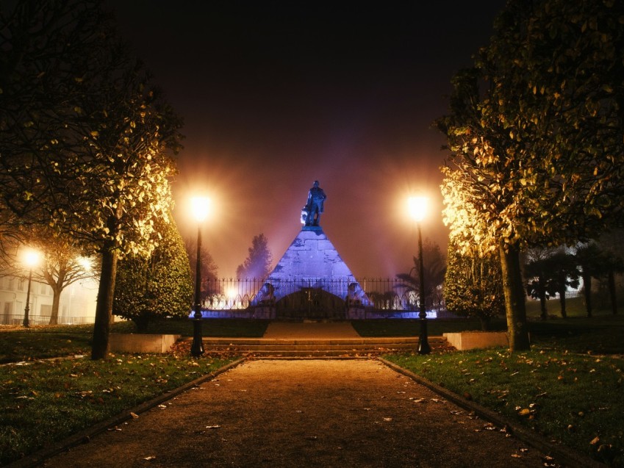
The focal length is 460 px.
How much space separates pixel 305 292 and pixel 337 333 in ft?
28.1

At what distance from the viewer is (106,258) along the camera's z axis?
45.7 feet

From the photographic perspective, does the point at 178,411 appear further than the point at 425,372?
No

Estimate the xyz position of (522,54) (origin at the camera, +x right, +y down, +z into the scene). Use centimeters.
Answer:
(368, -314, 798)

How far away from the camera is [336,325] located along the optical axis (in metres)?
23.8

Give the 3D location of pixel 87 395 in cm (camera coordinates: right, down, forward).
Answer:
(-383, 276, 781)

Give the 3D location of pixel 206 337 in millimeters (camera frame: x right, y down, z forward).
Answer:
(-4482, 4423, 19503)

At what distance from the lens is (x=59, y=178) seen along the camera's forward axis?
9833 millimetres

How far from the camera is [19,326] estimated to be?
1209 inches

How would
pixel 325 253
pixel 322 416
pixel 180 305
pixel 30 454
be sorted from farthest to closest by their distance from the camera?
pixel 325 253 > pixel 180 305 > pixel 322 416 > pixel 30 454

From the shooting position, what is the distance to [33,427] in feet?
18.6

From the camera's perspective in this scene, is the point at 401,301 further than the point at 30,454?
Yes

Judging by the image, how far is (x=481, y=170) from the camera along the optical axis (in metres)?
13.7

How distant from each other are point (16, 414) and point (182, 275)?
11.9 metres

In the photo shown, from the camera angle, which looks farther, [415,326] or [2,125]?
[415,326]

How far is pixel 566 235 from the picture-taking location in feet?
36.6

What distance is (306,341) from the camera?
18046 millimetres

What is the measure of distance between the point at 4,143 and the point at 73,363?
601cm

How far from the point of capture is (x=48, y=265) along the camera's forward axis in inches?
1435

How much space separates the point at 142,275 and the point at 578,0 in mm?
15476

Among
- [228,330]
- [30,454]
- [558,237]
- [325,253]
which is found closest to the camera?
[30,454]

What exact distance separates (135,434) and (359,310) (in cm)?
2287

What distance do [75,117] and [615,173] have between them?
10694 millimetres
